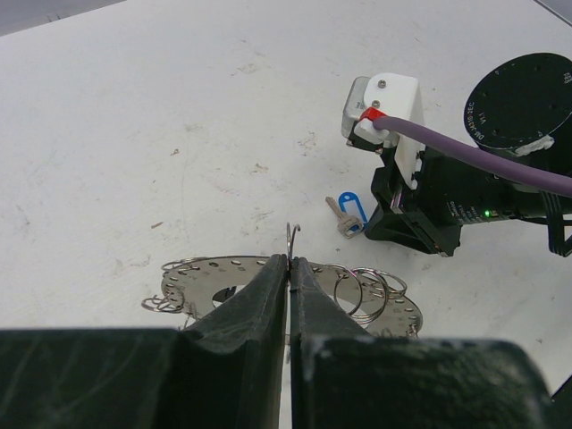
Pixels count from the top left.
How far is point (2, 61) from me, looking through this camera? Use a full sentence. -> From the lens, point (2, 61) is about 49.4 cm away.
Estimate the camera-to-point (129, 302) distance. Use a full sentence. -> The z-distance from the camera to point (129, 302) is 35.7 cm.
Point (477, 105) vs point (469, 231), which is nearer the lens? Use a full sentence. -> Between point (477, 105) and point (469, 231), the one closer to the camera is point (477, 105).
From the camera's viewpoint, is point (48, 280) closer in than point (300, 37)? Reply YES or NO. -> YES
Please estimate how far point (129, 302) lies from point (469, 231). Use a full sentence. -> From point (129, 302) to point (469, 231) it is 35.3 cm.
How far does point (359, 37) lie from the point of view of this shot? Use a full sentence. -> Point (359, 37) is at a depth of 55.6 cm.
